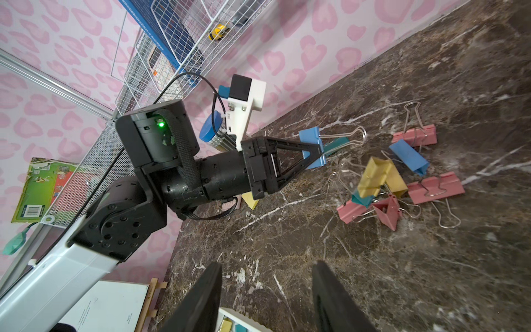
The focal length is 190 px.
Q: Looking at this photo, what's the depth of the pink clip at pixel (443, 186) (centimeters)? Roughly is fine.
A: Approx. 23 cm.
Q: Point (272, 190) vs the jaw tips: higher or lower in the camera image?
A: Higher.
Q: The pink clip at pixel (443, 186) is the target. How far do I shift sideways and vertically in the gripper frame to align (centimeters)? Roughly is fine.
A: Right: 22 cm, down: 3 cm.
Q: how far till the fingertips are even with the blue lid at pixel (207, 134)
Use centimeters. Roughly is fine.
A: Approx. 30 cm.
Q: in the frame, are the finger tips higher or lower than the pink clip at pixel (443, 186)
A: Lower.
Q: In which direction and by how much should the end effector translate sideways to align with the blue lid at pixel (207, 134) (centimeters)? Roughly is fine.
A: Left: 12 cm.
